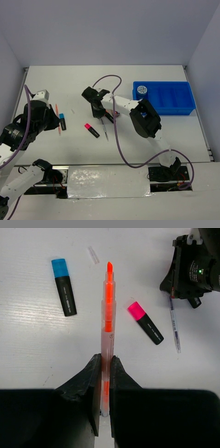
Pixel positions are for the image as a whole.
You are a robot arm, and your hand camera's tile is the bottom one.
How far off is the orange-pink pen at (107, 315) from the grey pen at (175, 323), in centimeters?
32.2 centimeters

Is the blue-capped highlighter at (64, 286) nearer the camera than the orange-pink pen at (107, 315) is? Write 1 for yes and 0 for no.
0

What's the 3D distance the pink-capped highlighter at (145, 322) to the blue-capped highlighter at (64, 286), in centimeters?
17.5 centimeters

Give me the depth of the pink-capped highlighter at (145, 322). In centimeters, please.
37.8 centimeters

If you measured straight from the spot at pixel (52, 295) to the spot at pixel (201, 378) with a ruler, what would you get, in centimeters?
39.0 centimeters

